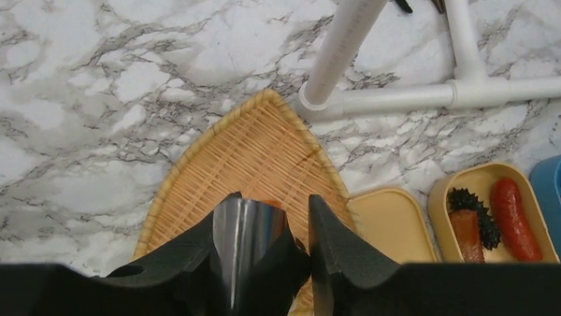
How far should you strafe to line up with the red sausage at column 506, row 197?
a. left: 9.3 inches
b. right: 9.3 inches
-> b. right: 9.3 inches
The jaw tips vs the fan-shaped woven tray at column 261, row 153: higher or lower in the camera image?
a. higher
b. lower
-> b. lower
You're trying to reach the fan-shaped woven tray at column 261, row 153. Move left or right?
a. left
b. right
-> a. left
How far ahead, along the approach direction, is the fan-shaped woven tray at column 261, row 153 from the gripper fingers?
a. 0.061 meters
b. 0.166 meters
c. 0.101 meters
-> b. 0.166 meters
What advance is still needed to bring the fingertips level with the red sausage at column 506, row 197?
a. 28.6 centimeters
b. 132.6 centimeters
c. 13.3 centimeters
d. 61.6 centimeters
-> c. 13.3 centimeters
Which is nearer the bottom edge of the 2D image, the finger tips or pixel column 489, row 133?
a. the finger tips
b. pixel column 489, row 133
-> a. the finger tips
